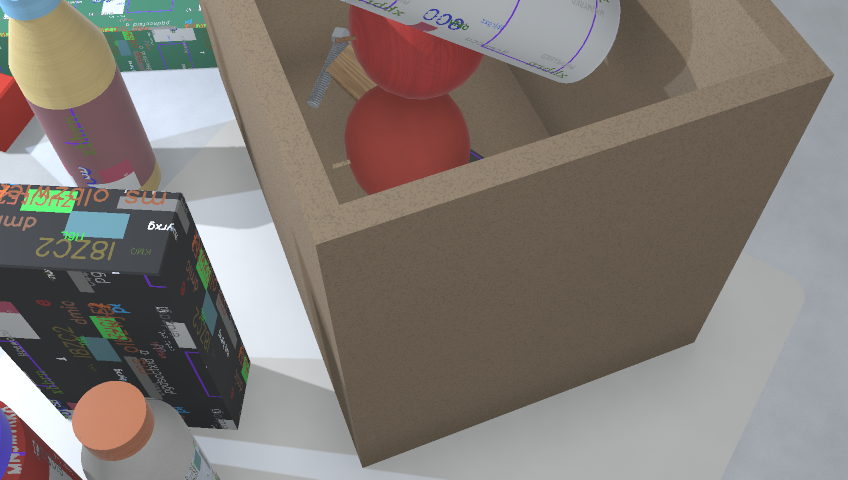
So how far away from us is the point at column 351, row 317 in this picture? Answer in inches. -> It's about 13.7 inches away.
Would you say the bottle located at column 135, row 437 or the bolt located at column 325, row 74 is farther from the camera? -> The bolt, I'd say.
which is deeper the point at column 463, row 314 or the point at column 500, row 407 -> The farther one is the point at column 500, row 407.
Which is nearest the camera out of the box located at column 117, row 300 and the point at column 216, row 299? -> Pretty sure it's the box located at column 117, row 300.
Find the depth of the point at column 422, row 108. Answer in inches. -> Maybe 19.0 inches.
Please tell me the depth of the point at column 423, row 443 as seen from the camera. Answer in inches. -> About 19.3 inches.
